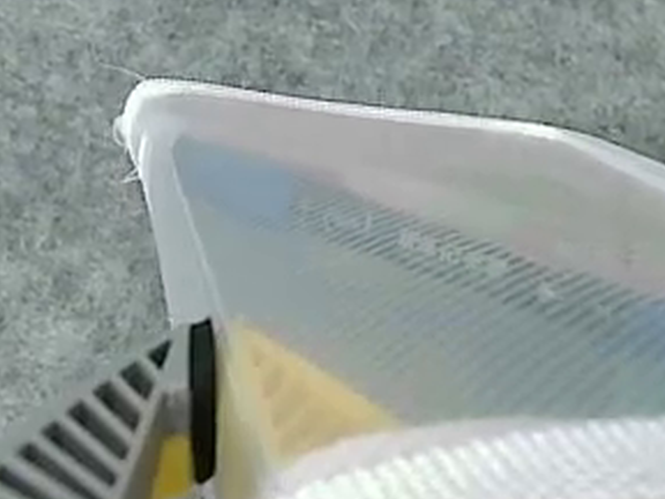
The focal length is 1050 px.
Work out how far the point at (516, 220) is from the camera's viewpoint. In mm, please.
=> Estimated at 281 millimetres.
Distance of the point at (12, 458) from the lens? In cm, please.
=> About 9.9 centimetres.
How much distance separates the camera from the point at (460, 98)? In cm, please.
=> I'd estimate 30.4 centimetres.
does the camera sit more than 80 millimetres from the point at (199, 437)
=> Yes.
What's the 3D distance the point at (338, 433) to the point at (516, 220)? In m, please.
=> Straight line: 0.184 metres.
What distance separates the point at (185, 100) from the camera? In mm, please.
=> About 286 millimetres.
